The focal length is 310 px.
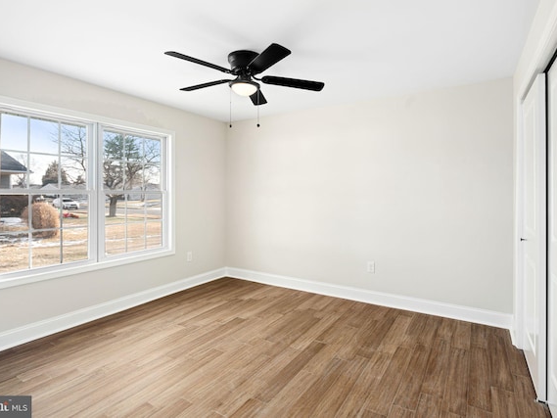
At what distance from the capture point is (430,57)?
2757mm

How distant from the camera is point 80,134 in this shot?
3.42 metres

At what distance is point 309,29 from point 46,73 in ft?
8.61

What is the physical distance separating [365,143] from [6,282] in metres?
4.10

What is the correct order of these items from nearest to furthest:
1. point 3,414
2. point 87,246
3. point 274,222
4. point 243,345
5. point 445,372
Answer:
point 3,414, point 445,372, point 243,345, point 87,246, point 274,222

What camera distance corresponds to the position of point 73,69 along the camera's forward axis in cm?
297

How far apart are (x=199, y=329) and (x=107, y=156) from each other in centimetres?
231

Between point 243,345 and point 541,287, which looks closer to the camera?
point 541,287

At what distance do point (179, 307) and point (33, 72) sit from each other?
2890mm

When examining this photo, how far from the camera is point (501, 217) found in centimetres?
326

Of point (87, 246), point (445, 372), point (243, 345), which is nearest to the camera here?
point (445, 372)

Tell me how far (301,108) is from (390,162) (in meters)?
1.48

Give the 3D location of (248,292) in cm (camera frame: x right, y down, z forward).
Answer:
(-44, 120, 444)

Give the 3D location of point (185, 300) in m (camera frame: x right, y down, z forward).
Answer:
(-1.23, 1.21, 4.07)

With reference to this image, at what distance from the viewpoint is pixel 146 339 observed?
297 centimetres

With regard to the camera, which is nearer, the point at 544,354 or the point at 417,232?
the point at 544,354

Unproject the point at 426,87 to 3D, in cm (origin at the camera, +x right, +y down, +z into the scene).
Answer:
(168, -138, 351)

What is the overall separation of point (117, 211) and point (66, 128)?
1083 mm

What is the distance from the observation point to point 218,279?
5073 mm

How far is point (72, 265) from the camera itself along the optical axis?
3.34 m

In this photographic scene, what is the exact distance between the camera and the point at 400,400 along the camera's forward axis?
6.91 ft

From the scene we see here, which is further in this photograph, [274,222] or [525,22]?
[274,222]

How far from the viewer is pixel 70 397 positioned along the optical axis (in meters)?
2.11
